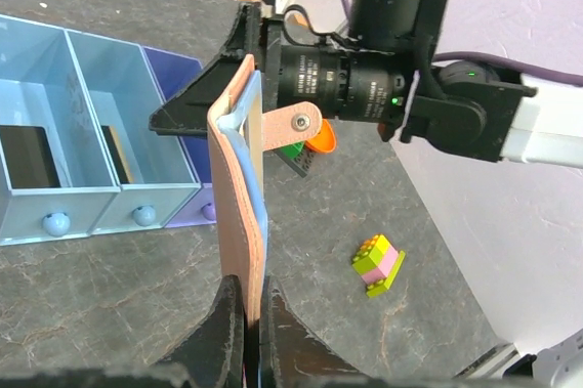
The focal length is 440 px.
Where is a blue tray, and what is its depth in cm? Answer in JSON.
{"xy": [18, 215], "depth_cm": 30.4}
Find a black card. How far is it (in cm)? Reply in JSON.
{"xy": [29, 156], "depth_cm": 37.4}
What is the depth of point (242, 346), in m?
0.088
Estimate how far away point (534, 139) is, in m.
0.322
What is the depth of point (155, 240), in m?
0.422
